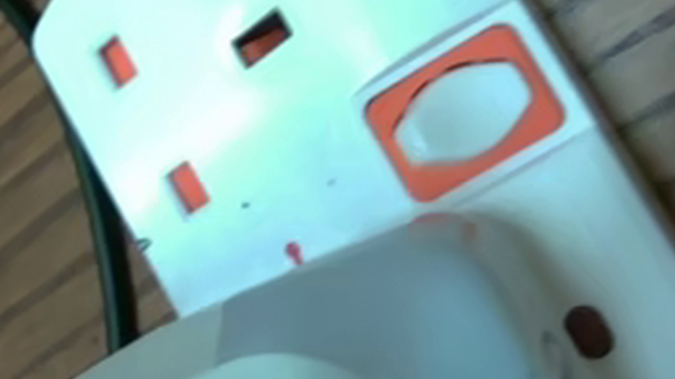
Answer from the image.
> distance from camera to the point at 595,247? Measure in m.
About 0.108 m
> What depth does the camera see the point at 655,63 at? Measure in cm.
About 12.4 cm
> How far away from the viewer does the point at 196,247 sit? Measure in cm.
About 12.4 cm
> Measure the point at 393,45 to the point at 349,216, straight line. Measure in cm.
About 2.3 cm
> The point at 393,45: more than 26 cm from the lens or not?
No
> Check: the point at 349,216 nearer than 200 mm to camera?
Yes
